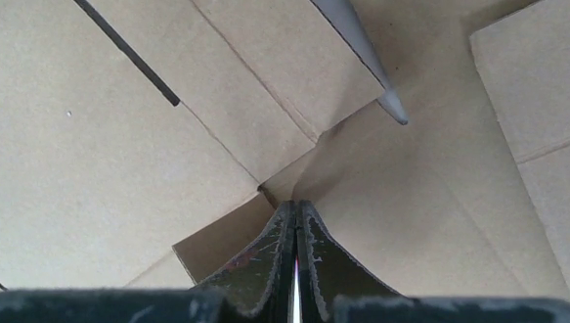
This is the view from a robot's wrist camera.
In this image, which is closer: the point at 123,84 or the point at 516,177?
Closer: the point at 516,177
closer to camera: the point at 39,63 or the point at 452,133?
That would be the point at 452,133.
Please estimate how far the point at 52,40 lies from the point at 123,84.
0.031 m
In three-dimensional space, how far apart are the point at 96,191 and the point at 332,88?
That's roughly 0.121 m.
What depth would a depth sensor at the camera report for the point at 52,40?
The camera is 0.158 m from the point at 52,40.
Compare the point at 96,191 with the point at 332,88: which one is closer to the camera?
The point at 332,88.
